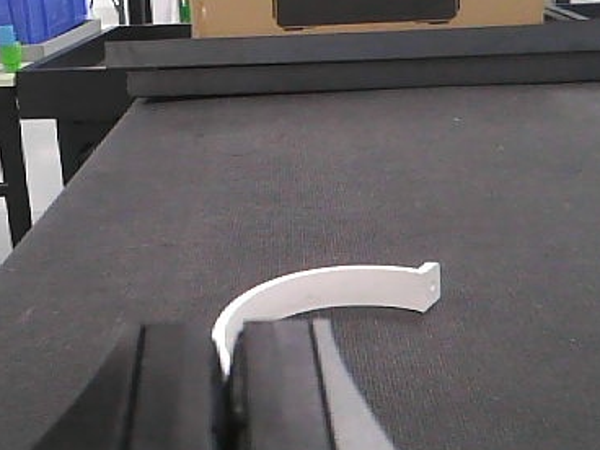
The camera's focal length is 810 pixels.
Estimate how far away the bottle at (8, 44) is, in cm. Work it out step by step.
True size ≈ 9.0 cm
Endpoints: (3, 26), (16, 70)
Size in pixels = √((16 - 3)² + (70 - 26)²) = 46 px
Depth = focal length · true size / size in pixels = 810 · 9.0 / 46 = 158.5 cm
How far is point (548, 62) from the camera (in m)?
1.053
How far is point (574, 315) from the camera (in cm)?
47.2
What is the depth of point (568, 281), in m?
0.516
